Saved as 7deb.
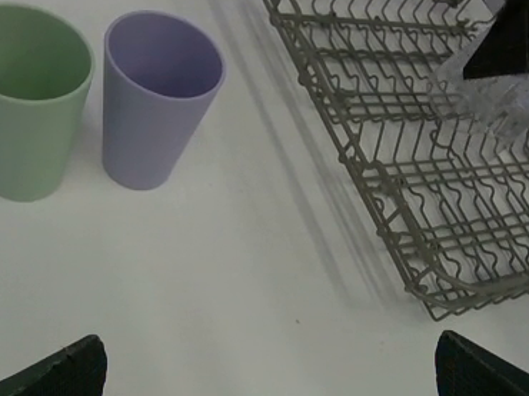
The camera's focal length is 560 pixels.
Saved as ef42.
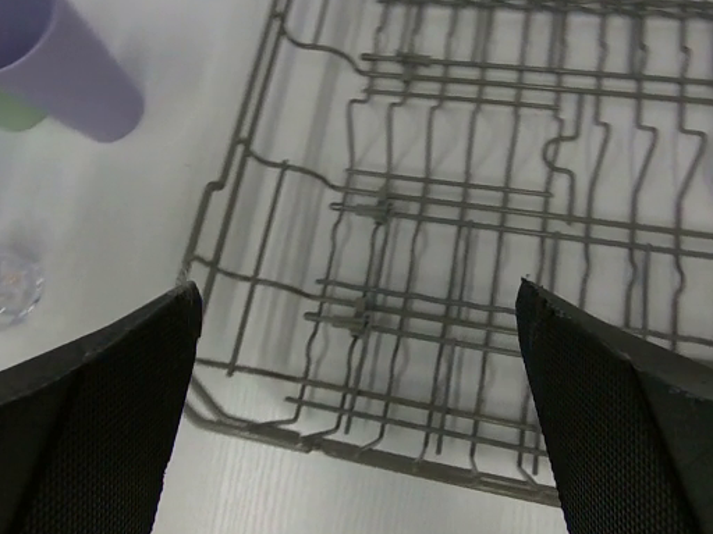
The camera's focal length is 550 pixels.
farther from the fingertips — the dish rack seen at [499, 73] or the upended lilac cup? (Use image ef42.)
The upended lilac cup.
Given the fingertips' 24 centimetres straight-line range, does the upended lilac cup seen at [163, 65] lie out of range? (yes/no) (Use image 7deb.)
Yes.
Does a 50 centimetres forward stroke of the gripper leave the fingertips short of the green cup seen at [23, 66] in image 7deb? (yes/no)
No.
